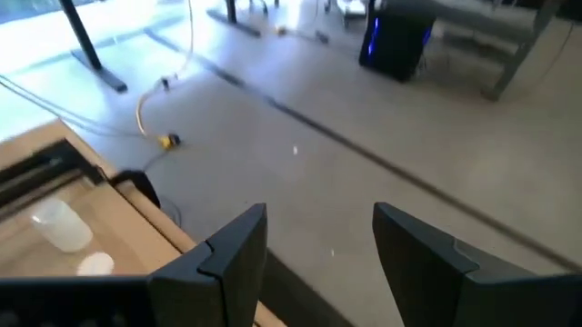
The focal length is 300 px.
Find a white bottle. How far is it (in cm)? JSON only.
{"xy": [65, 231], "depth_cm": 30.5}
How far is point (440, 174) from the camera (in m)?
1.808
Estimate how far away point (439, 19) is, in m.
2.402
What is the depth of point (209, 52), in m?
2.587
